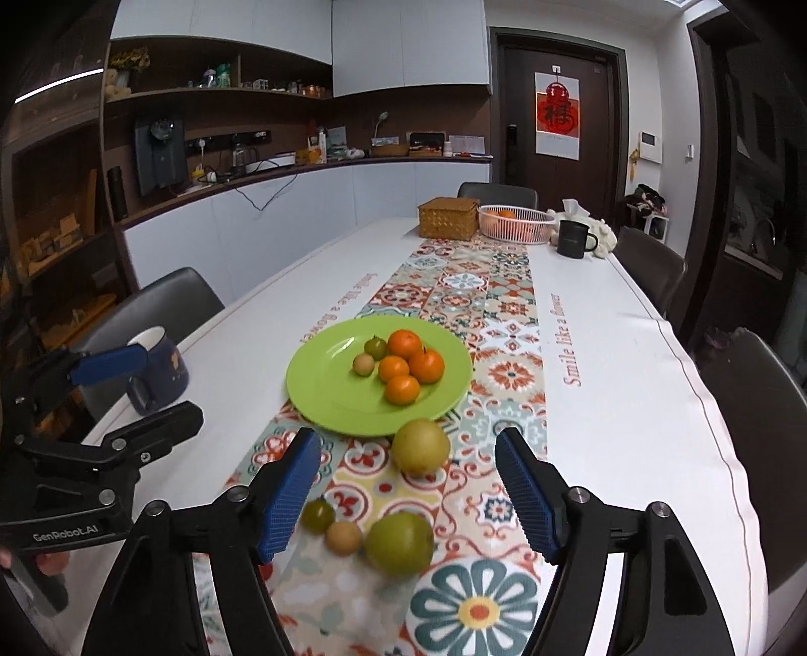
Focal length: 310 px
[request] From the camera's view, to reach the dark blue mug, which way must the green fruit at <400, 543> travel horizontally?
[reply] Left
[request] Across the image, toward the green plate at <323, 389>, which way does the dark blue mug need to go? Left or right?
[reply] Right
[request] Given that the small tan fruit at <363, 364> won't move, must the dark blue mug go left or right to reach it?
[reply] Right
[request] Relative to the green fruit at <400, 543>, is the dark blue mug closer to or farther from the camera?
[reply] Farther
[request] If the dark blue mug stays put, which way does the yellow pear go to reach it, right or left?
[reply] Left
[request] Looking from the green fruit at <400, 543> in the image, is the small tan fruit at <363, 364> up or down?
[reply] Up
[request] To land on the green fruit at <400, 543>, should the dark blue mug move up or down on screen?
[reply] Down
